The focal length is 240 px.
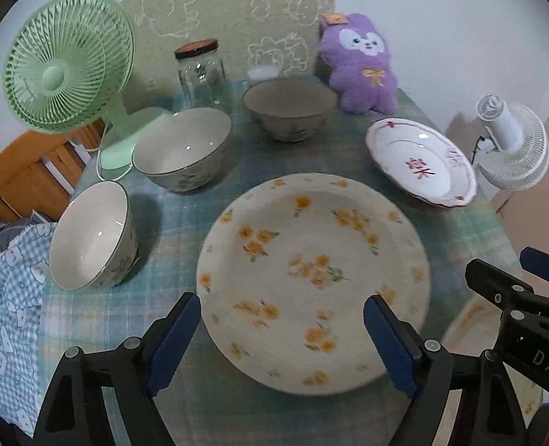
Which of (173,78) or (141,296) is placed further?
(173,78)

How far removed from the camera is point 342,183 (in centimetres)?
23.4

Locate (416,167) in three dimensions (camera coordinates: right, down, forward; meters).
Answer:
(0.201, -0.080, 0.284)

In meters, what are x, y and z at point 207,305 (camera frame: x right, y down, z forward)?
(-0.055, 0.067, 0.178)

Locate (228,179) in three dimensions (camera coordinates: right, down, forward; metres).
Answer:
(-0.059, -0.056, 0.295)

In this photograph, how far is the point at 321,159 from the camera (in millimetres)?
305

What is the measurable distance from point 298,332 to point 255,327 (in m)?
0.037

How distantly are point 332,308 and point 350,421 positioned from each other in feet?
0.358

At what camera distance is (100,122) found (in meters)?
0.421

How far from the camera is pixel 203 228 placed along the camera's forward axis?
0.256m

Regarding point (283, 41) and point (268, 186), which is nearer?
point (268, 186)

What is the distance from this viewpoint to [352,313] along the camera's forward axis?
18.8 centimetres

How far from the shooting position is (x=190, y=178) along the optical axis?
0.229 metres

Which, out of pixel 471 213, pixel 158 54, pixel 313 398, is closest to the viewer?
pixel 313 398

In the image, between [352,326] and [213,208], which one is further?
[213,208]

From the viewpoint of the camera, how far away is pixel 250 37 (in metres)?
0.357

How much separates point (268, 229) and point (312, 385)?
0.149 metres

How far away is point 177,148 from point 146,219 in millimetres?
101

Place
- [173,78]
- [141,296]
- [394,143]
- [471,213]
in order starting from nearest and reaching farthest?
[141,296] < [471,213] < [394,143] < [173,78]

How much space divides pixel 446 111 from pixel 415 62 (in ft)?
0.712

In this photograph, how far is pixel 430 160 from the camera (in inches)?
11.49

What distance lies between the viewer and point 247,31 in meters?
0.344

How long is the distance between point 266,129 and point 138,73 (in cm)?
36.2
